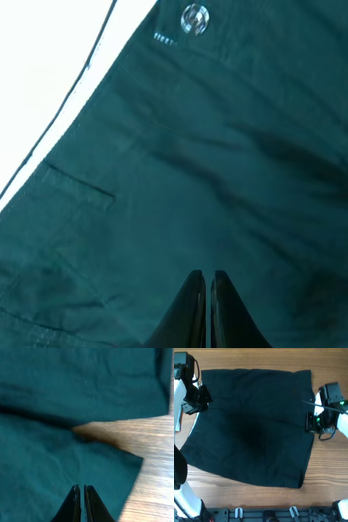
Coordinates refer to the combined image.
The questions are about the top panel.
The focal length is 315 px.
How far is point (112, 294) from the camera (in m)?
0.23
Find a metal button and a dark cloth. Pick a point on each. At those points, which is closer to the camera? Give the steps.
Metal button: at (194, 17), depth ≈ 18.4 cm
Dark cloth: at (289, 145), depth ≈ 20.9 cm
Compare the depths: 18.4 < 20.9
Closer: metal button
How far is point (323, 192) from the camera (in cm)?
21.9
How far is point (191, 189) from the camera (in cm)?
21.7
